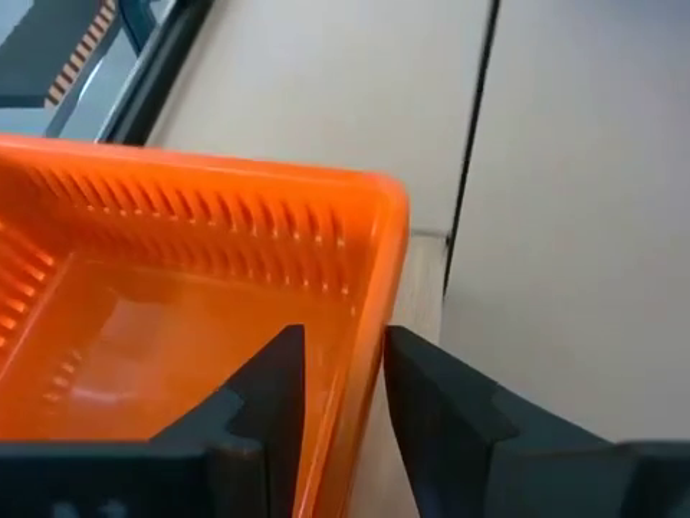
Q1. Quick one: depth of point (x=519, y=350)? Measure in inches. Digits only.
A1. 8.5

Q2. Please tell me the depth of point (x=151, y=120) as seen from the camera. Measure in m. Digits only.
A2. 0.322

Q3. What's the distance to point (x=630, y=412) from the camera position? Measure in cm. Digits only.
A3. 19.9

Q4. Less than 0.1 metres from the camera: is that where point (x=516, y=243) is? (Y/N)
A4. N

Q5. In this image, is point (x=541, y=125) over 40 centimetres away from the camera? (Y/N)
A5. N

